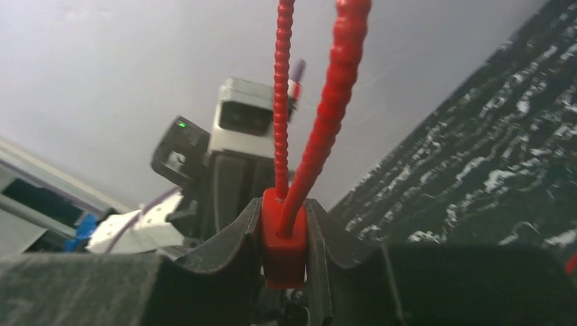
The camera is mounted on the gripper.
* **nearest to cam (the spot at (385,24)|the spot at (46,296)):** The spot at (46,296)
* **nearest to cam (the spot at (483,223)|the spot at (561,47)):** The spot at (483,223)
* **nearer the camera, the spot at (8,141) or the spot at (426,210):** The spot at (426,210)
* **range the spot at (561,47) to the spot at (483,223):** 13.1 inches
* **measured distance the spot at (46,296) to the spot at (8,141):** 37.0 inches
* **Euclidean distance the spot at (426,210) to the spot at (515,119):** 7.9 inches
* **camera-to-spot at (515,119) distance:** 18.6 inches
